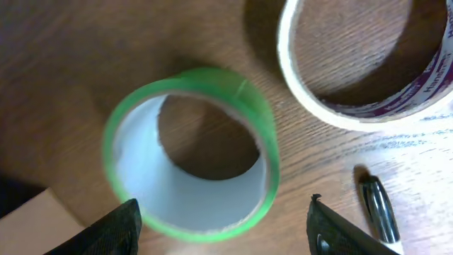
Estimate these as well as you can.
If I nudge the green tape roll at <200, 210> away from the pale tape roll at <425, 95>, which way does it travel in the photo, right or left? Left.
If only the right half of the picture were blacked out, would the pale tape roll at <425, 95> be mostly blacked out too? Yes.
